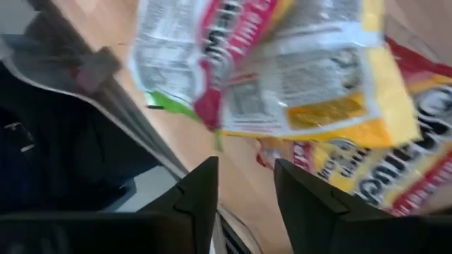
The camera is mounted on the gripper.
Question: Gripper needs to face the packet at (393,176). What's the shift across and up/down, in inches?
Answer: Move 2.9in right and 0.3in down to align with the packet at (393,176).

